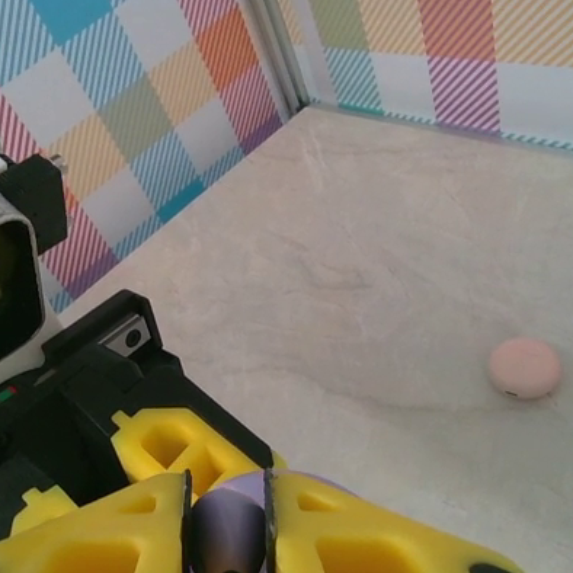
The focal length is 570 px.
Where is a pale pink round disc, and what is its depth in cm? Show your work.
Position in the image: (525, 364)
Edges: (525, 336), (525, 399)
Apparent size = 399 - 336 = 63 px
Actual size ≈ 5.0 cm
Depth = focal length * actual size / apparent size = 570 * 5.0 / 63 = 45.2 cm
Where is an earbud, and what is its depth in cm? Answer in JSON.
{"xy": [229, 547], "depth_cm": 8.2}
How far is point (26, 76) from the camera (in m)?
0.669
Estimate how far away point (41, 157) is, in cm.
12.5
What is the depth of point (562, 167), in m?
0.576
